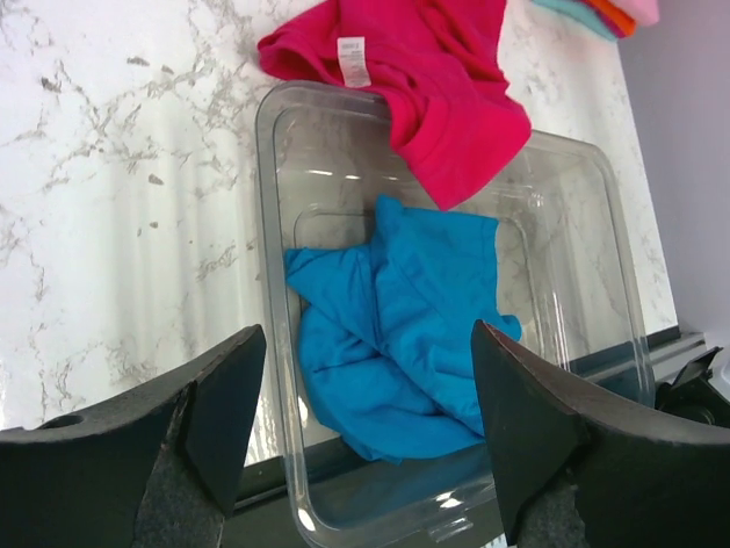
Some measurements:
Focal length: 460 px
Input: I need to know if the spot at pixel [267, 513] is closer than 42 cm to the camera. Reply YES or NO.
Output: YES
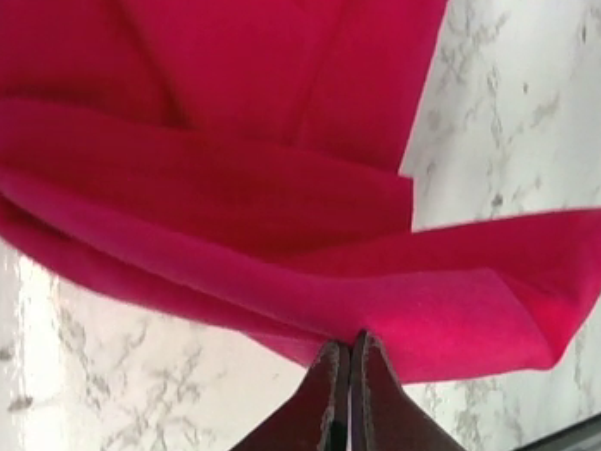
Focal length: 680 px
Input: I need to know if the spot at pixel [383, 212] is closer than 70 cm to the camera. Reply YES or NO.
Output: YES
